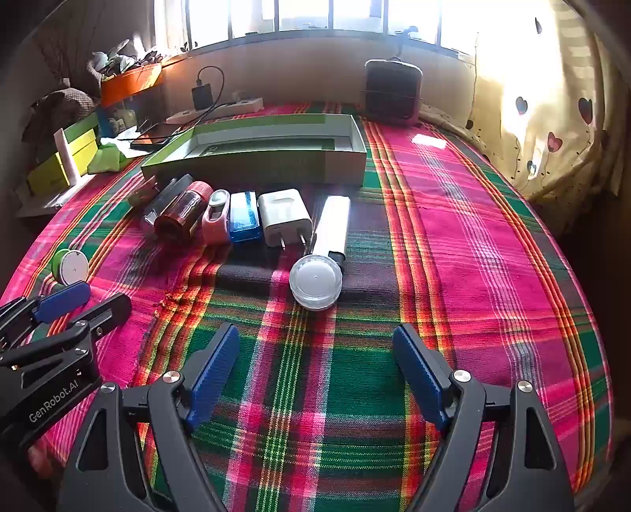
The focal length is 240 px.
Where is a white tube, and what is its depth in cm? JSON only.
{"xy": [331, 226], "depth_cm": 16.6}
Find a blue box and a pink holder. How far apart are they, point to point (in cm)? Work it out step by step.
Blue box: pixel (245, 220), depth ≈ 16.5 cm
Pink holder: pixel (215, 218), depth ≈ 16.3 cm
Gap in the image plane ≈ 2.3 cm
Depth gap = 16.5 - 16.3 = 0.2 cm
Straight-line distance = √(gap in the image plane² + depth gap²) = √(2.3² + 0.2²) = 2.3 cm
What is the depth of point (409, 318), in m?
0.129
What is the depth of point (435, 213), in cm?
19.5
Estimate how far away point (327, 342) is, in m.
0.120
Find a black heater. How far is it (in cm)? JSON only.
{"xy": [392, 92], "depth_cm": 34.9}
